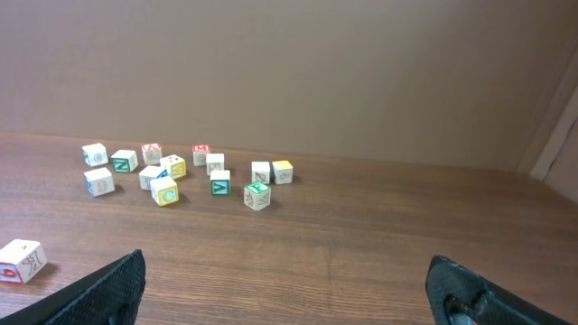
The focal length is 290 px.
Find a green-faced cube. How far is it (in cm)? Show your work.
Position in the image: (257, 190)
Edge pixels: (257, 181), (257, 209)
Size in the image = 209 − 181 = 28 px
Real size ≈ 4.2 cm
Distance = focal length × real size / size in the image = 290 × 4.2 / 28 = 43.5 cm
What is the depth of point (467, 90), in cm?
57.9
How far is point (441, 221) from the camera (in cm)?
45.0
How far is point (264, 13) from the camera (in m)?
0.527
